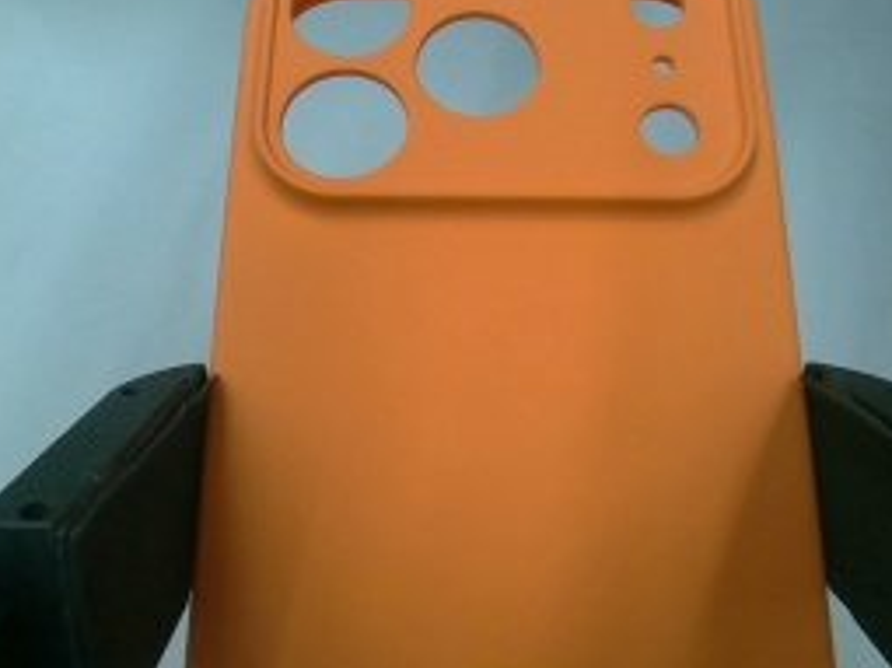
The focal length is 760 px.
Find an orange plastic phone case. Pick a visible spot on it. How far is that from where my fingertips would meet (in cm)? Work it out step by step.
Where the fingertips would meet: pixel (485, 414), depth ≈ 11.4 cm
Orange plastic phone case: pixel (508, 596), depth ≈ 8.0 cm
Forward = object depth - fingertip depth = 8.0 - 11.4 = -3.4 cm
Right of the fingertips ≈ 0.0 cm
Down from the fingertips ≈ 1.7 cm
Straight-line distance = √(forward² + right² + down²) = √((-3.4)² + 0.0² + 1.7²) = 3.8 cm
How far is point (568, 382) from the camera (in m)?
0.086
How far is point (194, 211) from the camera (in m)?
0.244
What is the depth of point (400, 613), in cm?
8.0
